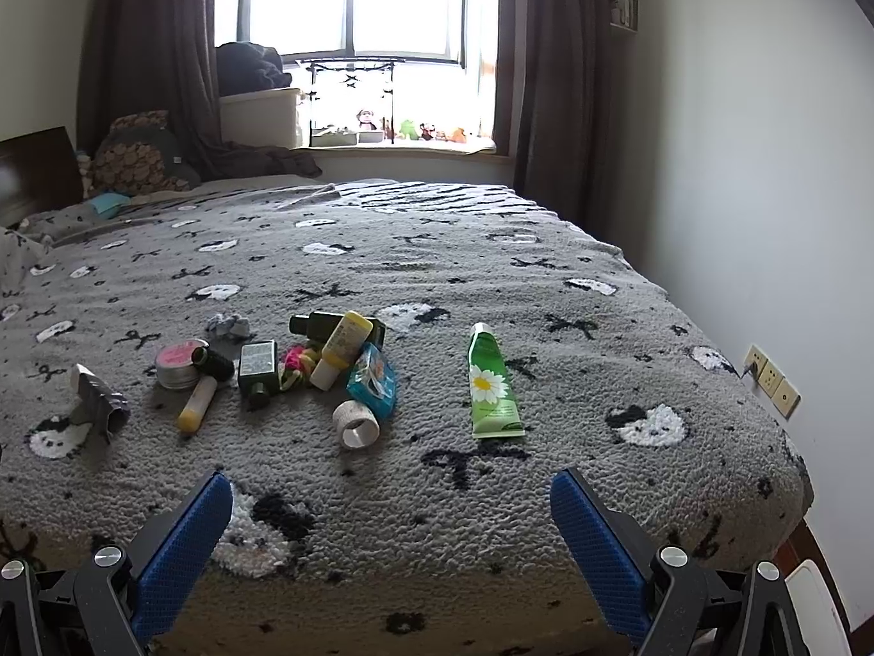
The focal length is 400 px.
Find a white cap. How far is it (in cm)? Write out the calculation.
Position in the image: (357, 425)
Endpoints: (347, 400), (363, 448)
Size in the image = √((363 − 347)² + (448 − 400)²) = 51 px
Actual size ≈ 4.2 cm
Distance = focal length × actual size ÷ size in the image = 400 × 4.2 ÷ 51 = 32.9 cm
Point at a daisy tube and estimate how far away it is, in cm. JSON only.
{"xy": [489, 383], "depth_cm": 37.4}
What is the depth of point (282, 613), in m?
0.228
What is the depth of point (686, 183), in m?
1.087
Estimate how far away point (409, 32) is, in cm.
179.7
